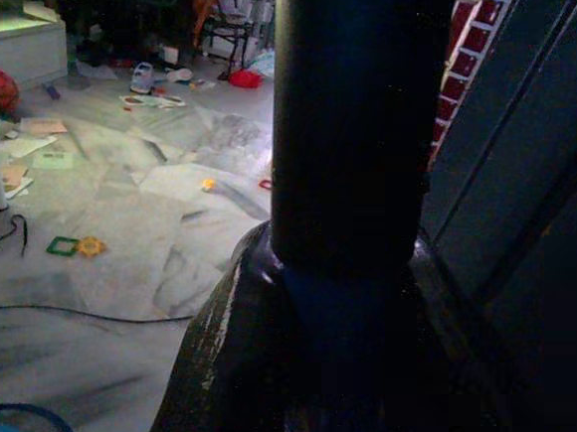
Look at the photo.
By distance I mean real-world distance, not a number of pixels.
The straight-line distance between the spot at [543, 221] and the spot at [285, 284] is 14 inches.
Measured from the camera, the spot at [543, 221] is 14 inches away.
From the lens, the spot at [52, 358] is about 35 inches away.
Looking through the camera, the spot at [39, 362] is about 34 inches away.
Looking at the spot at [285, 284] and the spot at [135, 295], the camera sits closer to the spot at [285, 284].
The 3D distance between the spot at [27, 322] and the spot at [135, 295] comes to 10 inches.
